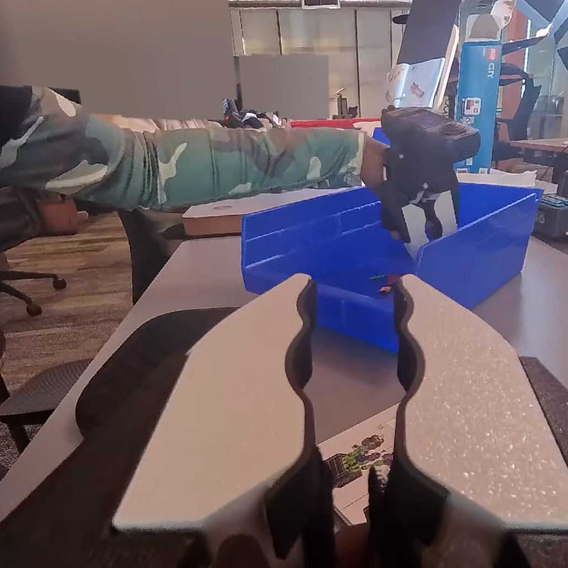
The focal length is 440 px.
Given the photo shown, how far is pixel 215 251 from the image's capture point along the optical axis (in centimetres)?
73.0

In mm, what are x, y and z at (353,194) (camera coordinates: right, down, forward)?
(94, -111, 562)

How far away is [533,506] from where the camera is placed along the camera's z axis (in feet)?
0.190

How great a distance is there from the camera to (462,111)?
32.67 inches

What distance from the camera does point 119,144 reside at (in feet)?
1.766

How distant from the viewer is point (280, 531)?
0.071 m

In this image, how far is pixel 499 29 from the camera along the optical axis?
0.760 meters

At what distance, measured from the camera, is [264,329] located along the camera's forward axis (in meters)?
0.105

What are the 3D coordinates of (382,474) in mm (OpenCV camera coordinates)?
(59, 111, 244)

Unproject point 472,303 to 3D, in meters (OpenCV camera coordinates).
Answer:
(0.197, 0.021, 0.427)

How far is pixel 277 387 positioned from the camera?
0.087 meters

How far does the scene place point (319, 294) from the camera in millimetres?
395
